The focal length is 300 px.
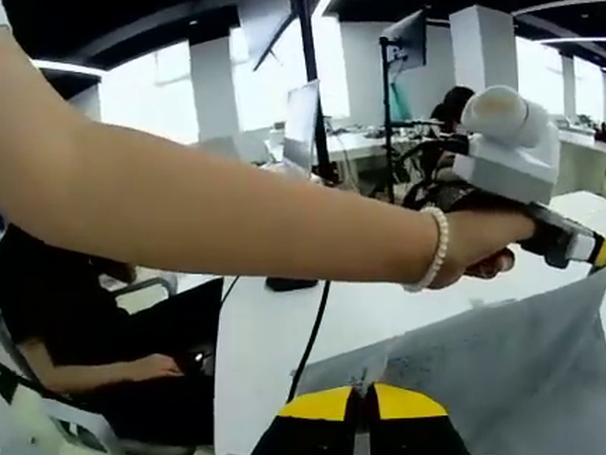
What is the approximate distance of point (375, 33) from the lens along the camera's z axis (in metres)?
4.282

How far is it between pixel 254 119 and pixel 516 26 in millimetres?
5018

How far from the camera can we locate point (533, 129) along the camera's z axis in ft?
0.483

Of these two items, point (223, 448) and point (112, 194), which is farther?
point (223, 448)

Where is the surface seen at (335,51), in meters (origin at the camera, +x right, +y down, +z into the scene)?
(0.420, -2.957, 4.367)

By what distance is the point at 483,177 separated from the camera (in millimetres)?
174

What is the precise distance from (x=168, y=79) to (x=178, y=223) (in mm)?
5385

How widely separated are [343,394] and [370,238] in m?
0.088

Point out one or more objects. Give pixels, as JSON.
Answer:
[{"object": "seated person", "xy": [84, 334]}, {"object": "towel", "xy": [550, 390]}]

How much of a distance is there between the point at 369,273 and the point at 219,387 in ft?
0.919

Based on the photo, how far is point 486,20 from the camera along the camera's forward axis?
303.6cm

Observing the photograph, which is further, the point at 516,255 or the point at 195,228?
the point at 516,255

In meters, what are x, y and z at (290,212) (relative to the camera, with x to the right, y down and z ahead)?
(-0.006, -0.007, 0.150)

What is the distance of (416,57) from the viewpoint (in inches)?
57.37

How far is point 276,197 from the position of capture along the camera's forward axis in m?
0.149

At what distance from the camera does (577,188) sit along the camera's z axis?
2324 mm

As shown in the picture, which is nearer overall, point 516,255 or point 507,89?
point 507,89

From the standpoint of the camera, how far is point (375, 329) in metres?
0.377
